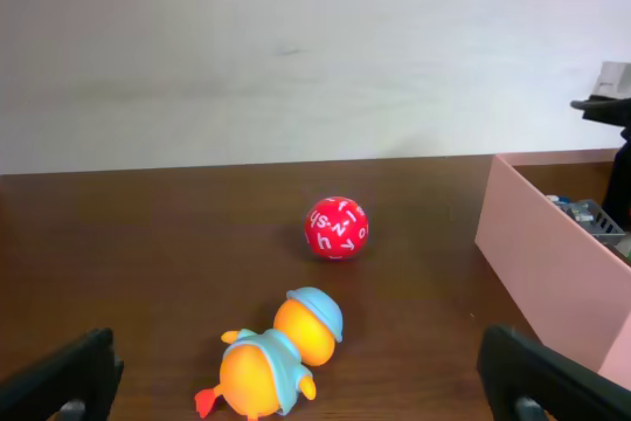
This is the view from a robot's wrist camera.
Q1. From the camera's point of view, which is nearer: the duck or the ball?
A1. the duck

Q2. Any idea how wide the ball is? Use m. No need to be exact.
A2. 0.06m

